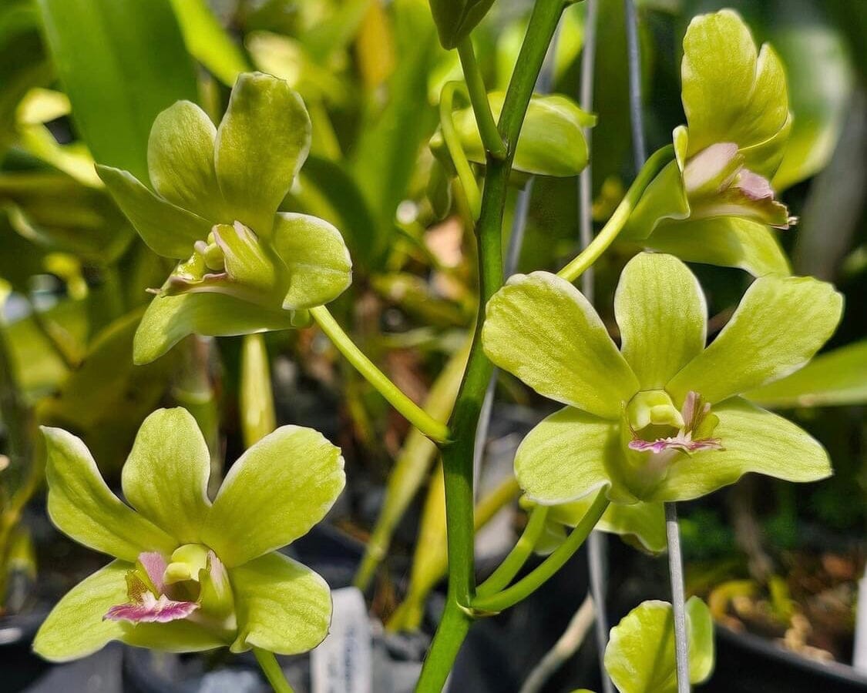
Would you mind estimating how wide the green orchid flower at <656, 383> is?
From the image, the width of the green orchid flower at <656, 383> is estimated at 56 mm.
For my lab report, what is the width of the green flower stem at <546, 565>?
From the image, the width of the green flower stem at <546, 565> is estimated at 3 mm.
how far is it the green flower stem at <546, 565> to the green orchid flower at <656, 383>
The direct distance between the green flower stem at <546, 565> and the green orchid flower at <656, 383> works out to 39 mm.
